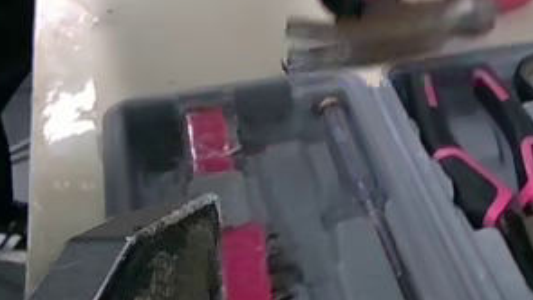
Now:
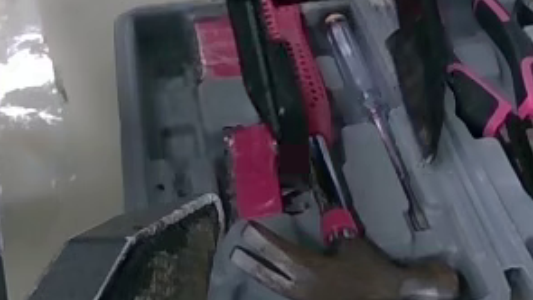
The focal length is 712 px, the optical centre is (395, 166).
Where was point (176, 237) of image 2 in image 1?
on the gripper
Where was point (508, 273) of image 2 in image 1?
out of view
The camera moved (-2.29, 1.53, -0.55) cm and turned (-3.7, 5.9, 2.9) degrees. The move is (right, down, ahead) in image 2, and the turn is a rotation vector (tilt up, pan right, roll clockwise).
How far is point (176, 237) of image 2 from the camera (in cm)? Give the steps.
Match in image 1: it moves with the camera, so can't triangulate
Depth ≈ 8.4 cm
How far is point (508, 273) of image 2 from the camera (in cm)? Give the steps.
Match in image 1: out of view, so can't triangulate
Depth ≈ 25.1 cm
